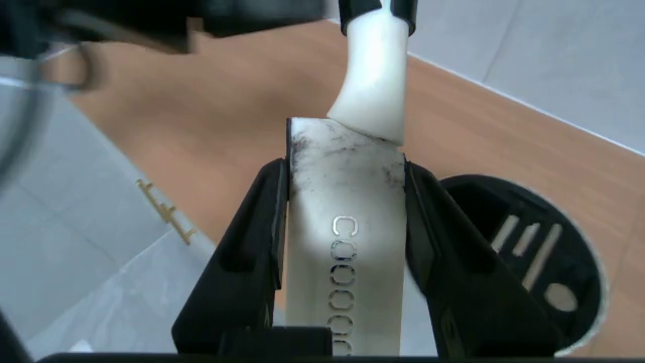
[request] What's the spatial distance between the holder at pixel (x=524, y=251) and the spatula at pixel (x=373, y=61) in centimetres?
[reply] 21.8
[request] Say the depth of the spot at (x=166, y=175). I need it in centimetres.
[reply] 57.2
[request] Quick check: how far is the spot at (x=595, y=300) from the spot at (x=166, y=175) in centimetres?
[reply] 58.3
